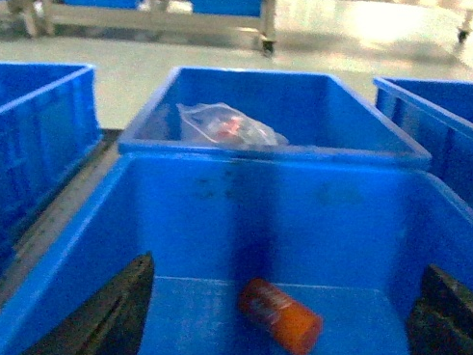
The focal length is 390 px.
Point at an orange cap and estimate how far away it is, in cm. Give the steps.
Pixel: (282, 316)
Opposite edges: (242, 290), (315, 342)
Apparent span = √((315 − 242)² + (342 − 290)²) = 90 px
True span ≈ 9.0 cm
Depth = focal length × true span ÷ apparent span = 390 × 9.0 ÷ 90 = 39.0 cm
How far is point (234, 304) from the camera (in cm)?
42.5
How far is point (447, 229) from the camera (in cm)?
35.0
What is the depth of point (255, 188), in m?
0.415
